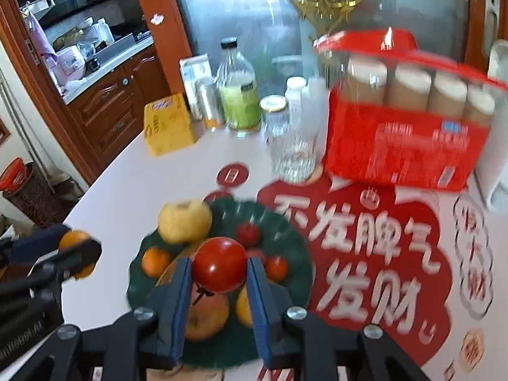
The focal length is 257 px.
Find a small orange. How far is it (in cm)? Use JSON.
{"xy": [155, 262], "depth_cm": 32.6}
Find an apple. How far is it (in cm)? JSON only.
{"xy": [208, 318], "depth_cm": 24.7}
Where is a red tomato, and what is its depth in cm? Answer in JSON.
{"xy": [219, 264], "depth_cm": 11.2}
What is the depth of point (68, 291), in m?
0.361
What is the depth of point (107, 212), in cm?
46.5
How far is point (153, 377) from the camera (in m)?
0.256
